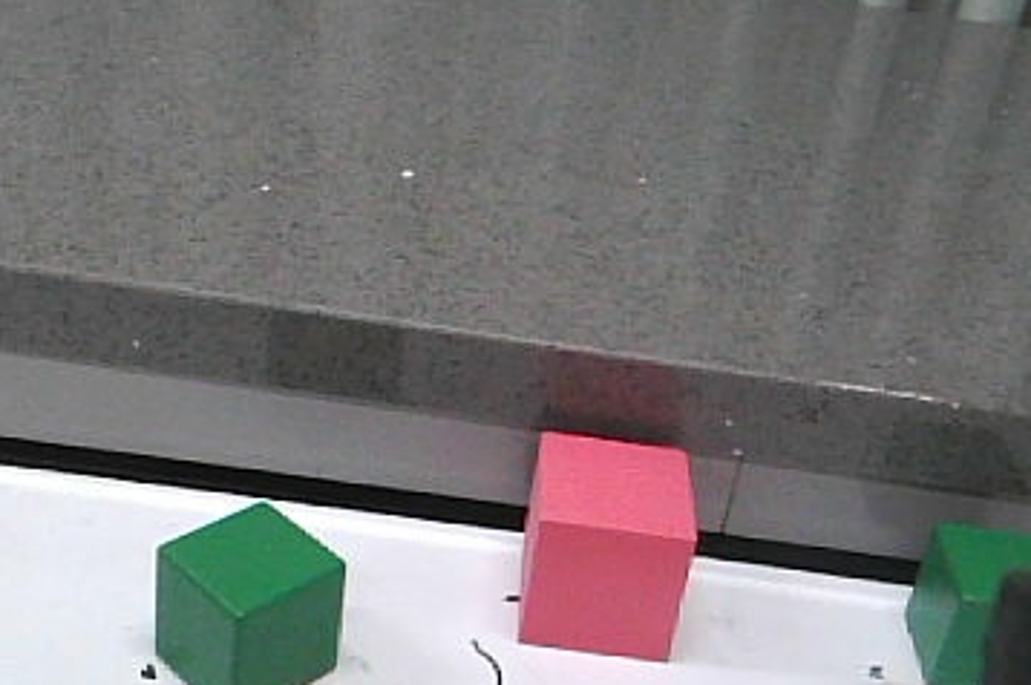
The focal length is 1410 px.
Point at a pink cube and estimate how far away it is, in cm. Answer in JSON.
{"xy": [611, 516], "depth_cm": 52.4}
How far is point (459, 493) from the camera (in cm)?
60.7
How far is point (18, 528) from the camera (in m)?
0.569
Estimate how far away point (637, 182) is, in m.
0.726
